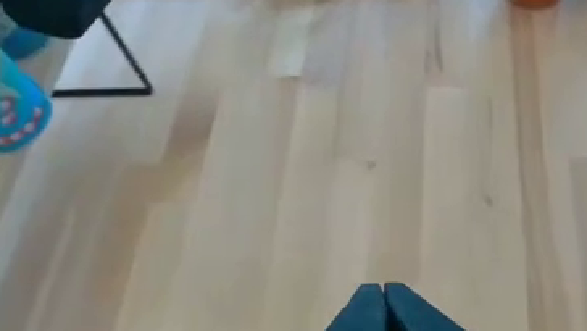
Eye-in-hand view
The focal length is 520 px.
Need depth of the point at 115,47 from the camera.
Depth: 71 cm.
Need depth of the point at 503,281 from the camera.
Depth: 45 cm.
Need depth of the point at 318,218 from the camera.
Depth: 52 cm.
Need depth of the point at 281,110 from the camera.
Depth: 60 cm.
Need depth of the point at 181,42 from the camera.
Depth: 69 cm.
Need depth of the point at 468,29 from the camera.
Depth: 61 cm.
